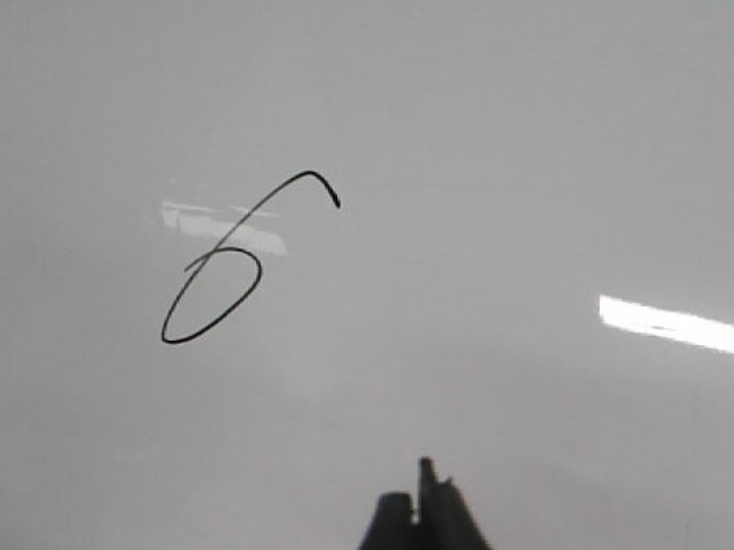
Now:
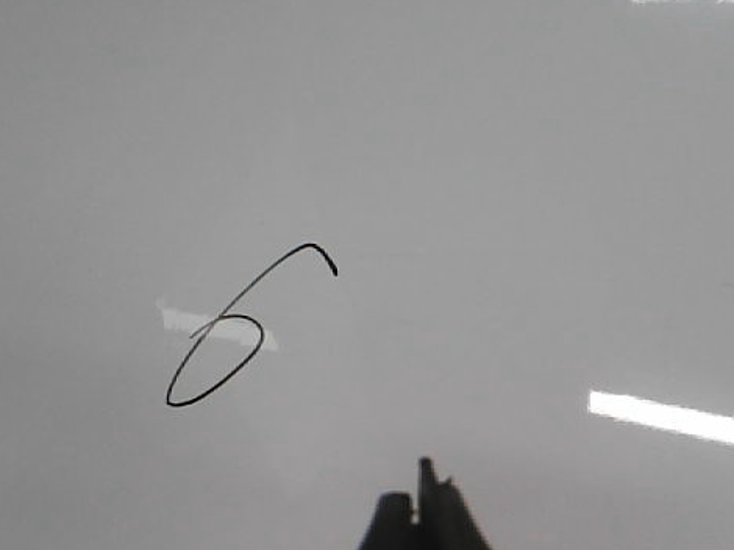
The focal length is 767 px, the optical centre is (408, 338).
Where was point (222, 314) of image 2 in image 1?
[217, 247]
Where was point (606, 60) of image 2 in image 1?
out of view
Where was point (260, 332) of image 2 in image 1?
[257, 267]
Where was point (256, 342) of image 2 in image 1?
[257, 274]
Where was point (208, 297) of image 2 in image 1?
[204, 229]
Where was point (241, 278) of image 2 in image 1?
[236, 208]
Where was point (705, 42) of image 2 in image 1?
out of view
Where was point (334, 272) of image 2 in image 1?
[336, 203]
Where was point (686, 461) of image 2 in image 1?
[698, 379]
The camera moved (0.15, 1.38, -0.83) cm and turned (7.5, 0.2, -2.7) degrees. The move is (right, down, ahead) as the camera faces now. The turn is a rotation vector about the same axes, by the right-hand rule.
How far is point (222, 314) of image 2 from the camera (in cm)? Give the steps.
Same point in image 1: (217, 247)
Lens distortion: small
Corrected for the turn = (217, 247) rotated by (-7.5, -0.2, 2.7) degrees = (218, 339)
Disparity in y = 339 - 314 = 25 px
Pixels from centre = 339 - 338 = 1 px
Depth = (focal length · move down - pixels from centre · move ahead) / disparity = (767 · 1.38 - 1 · (-0.83)) / 25 = (1058.46 - (-0.83)) / 25 = 1059.29 / 25 = 42.4 cm
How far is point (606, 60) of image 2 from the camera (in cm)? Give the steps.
Same point in image 1: out of view, so can't triangulate
Estimated depth ≈ 38.6 cm
